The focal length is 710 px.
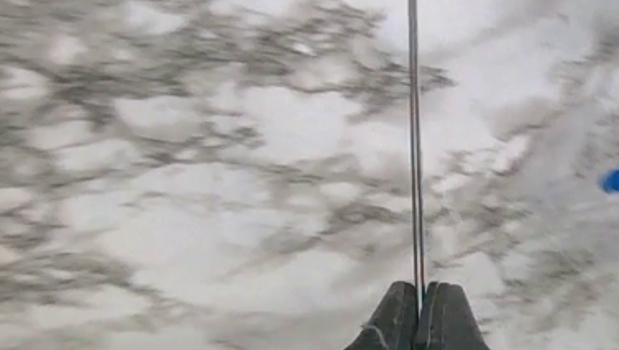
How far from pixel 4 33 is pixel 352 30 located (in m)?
0.165

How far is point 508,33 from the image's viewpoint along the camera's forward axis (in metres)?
0.437

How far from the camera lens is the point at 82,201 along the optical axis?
343 mm

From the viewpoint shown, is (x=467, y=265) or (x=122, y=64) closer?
(x=122, y=64)

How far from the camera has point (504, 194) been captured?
41.6 cm

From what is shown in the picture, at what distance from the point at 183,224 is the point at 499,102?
0.656ft

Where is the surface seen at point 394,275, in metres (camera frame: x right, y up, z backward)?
(0.047, -0.054, -0.384)

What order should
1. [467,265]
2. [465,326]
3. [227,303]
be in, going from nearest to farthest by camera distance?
[465,326] → [227,303] → [467,265]

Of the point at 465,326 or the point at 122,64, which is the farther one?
the point at 122,64

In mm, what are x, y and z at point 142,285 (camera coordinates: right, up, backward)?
(-74, -51, -344)

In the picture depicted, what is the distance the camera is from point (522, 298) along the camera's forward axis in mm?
408

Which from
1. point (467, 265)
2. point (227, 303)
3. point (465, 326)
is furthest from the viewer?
point (467, 265)

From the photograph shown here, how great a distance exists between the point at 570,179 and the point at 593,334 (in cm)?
10.0

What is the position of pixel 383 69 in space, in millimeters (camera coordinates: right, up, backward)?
(43, 59, -403)

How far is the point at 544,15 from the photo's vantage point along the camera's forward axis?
0.449m

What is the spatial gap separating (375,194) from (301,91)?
2.64 inches

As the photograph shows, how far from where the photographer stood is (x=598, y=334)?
1.382ft

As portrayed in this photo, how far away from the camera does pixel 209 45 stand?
0.374 metres

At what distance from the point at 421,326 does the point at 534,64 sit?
36.3cm

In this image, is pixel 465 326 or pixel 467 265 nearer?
pixel 465 326

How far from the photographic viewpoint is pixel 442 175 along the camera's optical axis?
0.404m

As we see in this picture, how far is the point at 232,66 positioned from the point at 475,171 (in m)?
0.148

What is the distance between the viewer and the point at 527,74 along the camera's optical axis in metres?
0.437
